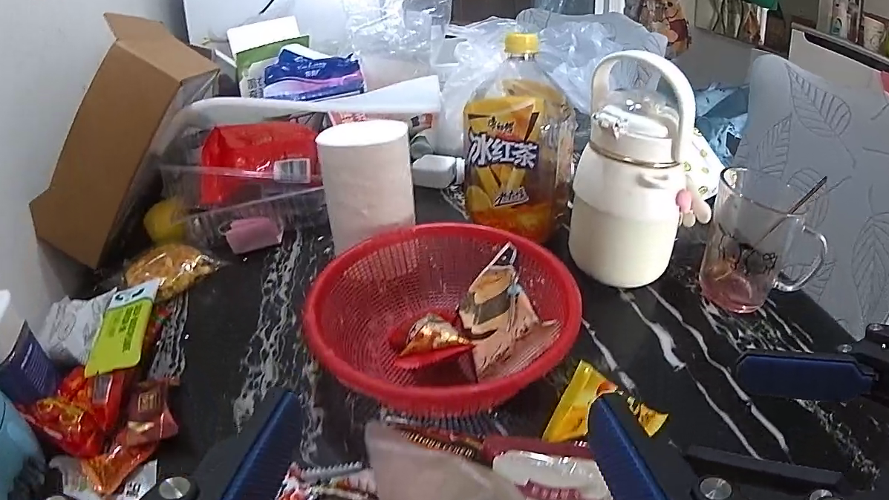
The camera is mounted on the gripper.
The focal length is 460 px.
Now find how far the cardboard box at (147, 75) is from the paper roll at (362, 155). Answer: 0.234 m
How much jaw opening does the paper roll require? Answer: 0.071 m
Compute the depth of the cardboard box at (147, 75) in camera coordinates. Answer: 0.332 m
